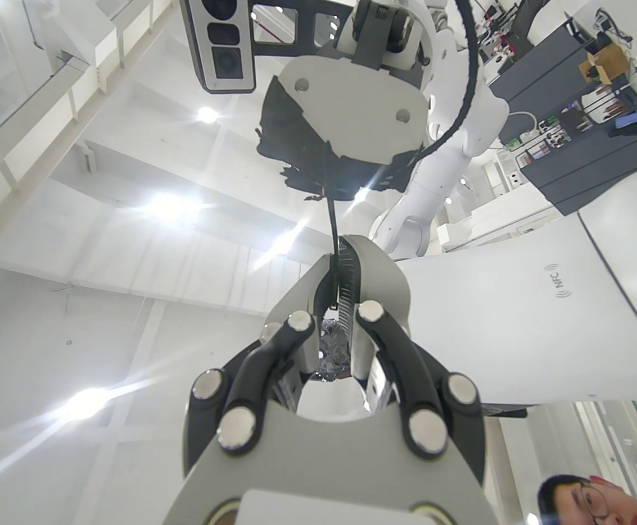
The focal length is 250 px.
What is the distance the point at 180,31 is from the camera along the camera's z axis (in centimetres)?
566.6

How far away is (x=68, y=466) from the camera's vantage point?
355.6 centimetres

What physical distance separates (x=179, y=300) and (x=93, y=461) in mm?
2309

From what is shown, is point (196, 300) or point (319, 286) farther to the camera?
point (196, 300)

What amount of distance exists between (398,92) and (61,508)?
18.168ft

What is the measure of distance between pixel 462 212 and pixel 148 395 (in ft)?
24.835

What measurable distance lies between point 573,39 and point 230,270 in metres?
6.767

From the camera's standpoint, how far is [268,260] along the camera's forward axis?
5.858 m

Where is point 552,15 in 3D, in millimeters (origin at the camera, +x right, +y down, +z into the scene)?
(3471, -3663, 3295)

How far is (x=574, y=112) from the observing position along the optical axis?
11.620 feet

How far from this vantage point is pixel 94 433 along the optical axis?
3.774 meters

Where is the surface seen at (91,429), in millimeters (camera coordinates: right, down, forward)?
(-3091, 2279, 3773)

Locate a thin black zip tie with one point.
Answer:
(332, 215)

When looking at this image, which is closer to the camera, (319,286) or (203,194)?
(319,286)

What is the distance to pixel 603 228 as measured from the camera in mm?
223

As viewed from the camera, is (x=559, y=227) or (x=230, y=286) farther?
(x=230, y=286)

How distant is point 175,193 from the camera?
212.94 inches

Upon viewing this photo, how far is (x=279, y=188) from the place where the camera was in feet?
20.142
